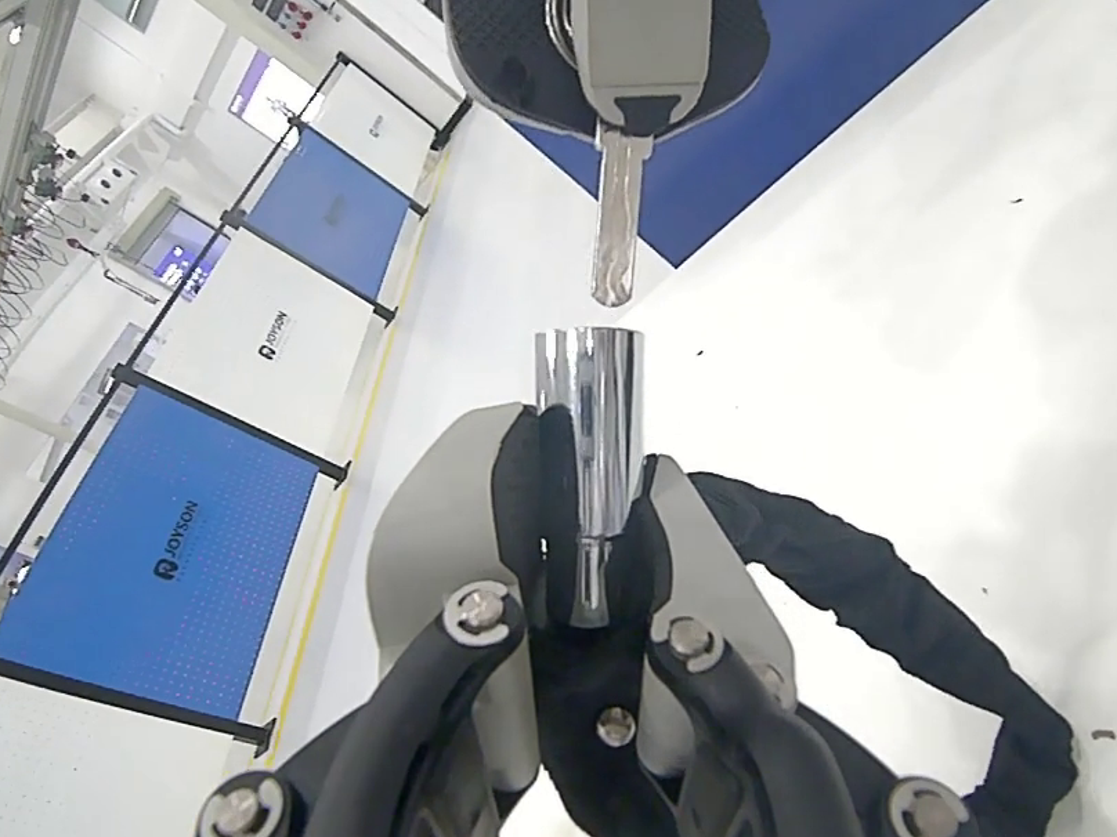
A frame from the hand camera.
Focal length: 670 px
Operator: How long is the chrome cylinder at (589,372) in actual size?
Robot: around 5.1 cm
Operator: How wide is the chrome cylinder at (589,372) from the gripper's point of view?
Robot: About 1.7 cm.
